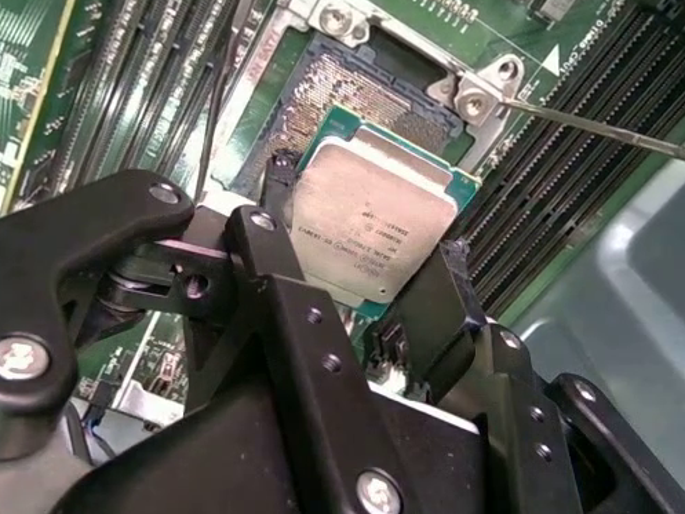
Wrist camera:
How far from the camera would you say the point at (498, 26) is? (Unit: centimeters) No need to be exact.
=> I'd estimate 15 cm.
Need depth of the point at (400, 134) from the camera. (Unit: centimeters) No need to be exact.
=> 16 cm.
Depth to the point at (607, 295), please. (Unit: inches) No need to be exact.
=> Depth: 7 in.
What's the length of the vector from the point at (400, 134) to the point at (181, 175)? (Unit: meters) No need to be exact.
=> Close to 0.07 m.
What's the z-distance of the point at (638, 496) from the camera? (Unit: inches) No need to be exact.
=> Looks like 4 in.
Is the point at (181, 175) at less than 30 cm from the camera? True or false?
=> True
